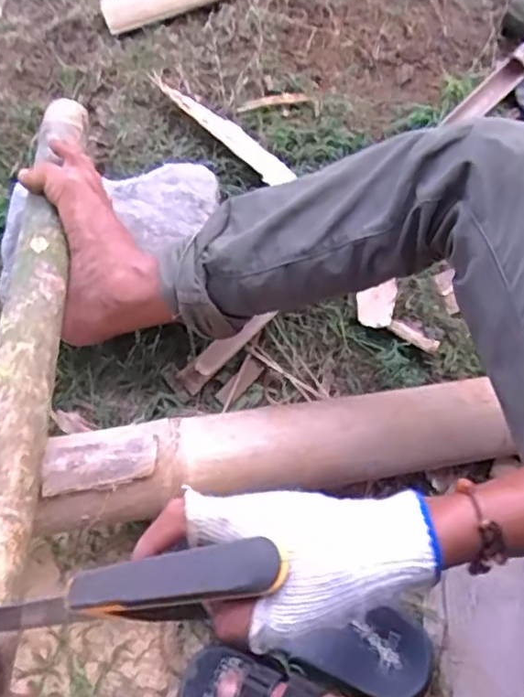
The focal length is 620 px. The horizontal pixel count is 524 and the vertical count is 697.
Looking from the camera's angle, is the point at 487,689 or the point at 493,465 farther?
the point at 493,465

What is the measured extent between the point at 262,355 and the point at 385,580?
45.9 centimetres

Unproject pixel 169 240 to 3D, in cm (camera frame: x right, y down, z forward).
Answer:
(-11.1, -13.2, 75.0)

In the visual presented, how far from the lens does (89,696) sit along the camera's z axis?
0.667 m

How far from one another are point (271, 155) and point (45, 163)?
28.1cm

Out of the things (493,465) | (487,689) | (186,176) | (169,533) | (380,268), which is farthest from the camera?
(186,176)

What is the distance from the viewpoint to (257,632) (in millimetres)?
343

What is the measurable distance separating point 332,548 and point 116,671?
0.424 metres

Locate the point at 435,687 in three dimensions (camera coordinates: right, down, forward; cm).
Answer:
(17.2, 33.2, 64.2)

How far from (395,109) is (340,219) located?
1.189ft

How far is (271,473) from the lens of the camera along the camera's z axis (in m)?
0.612

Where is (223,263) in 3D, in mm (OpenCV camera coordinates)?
(-36, -82, 592)

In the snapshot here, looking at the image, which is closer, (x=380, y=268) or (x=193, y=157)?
(x=380, y=268)

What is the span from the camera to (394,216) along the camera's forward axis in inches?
20.69

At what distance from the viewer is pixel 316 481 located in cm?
62.8

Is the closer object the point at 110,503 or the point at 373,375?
the point at 110,503

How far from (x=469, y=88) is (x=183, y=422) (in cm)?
60.2

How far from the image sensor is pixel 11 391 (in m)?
0.567

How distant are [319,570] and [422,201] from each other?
1.020 ft

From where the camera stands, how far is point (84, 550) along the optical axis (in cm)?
69.5

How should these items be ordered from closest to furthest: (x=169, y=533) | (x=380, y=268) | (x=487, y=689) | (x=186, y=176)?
(x=169, y=533) < (x=380, y=268) < (x=487, y=689) < (x=186, y=176)

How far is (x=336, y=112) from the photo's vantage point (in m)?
0.828

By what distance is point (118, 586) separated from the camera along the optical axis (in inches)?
13.77
